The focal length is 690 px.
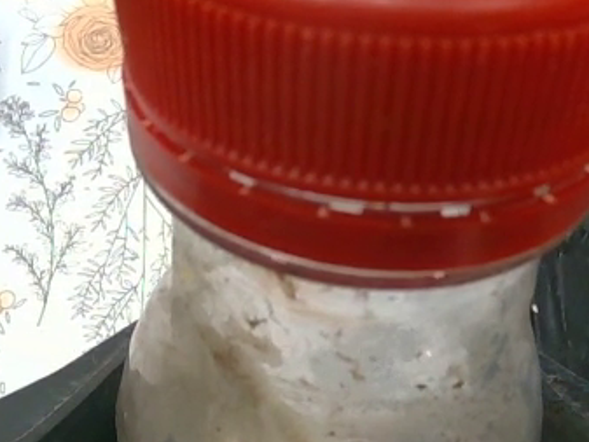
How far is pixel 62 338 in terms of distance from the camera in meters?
0.327

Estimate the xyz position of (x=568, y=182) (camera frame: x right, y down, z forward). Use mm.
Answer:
(26, -4, 64)

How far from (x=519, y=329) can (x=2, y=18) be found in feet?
1.204

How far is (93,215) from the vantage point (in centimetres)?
34.9

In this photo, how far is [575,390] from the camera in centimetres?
10.0

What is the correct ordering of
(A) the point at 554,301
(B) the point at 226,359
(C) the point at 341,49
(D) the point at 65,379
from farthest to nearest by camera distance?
(A) the point at 554,301, (D) the point at 65,379, (B) the point at 226,359, (C) the point at 341,49

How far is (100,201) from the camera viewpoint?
352mm

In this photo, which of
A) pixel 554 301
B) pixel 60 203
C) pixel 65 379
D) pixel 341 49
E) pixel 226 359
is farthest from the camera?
pixel 554 301

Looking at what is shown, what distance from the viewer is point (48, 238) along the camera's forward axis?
1.122ft

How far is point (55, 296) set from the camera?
1.093ft

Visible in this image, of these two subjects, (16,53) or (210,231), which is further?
(16,53)

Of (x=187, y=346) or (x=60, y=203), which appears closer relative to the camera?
(x=187, y=346)

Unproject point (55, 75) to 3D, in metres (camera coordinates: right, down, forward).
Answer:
(-0.126, -0.076, 0.371)

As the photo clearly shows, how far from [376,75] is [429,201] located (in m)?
0.014

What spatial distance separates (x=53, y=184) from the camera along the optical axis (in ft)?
1.153

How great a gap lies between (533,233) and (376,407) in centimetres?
2.5

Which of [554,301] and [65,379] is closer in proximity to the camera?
[65,379]

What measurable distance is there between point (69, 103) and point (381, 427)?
329mm

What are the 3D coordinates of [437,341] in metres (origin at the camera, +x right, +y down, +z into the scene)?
(0.015, 0.013, 0.073)

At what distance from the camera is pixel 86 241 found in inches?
13.54

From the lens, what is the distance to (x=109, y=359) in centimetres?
11.9

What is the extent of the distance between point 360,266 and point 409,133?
0.58 inches

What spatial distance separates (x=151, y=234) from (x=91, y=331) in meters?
0.055
